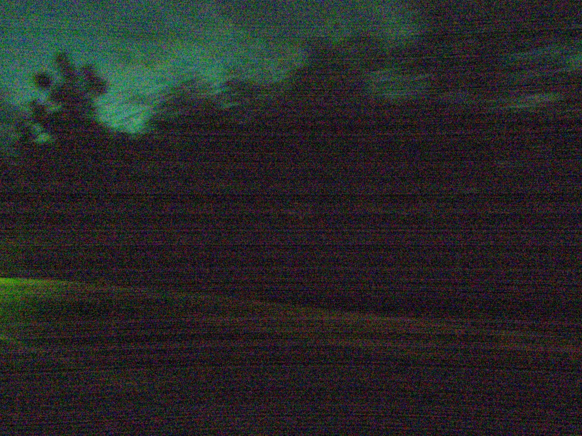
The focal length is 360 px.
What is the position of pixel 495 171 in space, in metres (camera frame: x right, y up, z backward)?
(2.90, 0.63, -4.90)

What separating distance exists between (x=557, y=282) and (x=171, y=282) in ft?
22.4

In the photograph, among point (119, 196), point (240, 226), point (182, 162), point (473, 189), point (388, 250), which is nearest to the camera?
point (473, 189)

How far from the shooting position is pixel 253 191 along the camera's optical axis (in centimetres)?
820

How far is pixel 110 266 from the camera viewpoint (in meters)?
8.70

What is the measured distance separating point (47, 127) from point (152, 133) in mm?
6405

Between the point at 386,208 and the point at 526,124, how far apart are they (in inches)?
91.5

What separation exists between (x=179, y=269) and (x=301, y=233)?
2622mm

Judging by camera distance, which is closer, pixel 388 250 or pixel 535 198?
pixel 535 198

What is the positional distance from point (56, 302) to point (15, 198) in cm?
1496

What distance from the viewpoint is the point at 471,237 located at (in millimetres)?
5064

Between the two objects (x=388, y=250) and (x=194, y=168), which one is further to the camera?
(x=194, y=168)

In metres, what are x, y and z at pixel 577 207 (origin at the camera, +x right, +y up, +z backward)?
(3.38, 0.12, -4.02)

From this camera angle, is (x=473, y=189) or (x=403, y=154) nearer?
(x=403, y=154)

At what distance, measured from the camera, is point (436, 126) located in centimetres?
424

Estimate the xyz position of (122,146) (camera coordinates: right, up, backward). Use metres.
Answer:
(-4.49, 1.83, -9.91)

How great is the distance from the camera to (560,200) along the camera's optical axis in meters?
4.10

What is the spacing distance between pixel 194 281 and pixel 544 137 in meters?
6.07

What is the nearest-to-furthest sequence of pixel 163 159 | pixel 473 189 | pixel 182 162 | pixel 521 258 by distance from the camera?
1. pixel 521 258
2. pixel 473 189
3. pixel 182 162
4. pixel 163 159

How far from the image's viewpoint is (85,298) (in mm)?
5480

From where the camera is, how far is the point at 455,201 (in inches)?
241

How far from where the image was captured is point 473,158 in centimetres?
496

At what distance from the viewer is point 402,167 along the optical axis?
252 inches
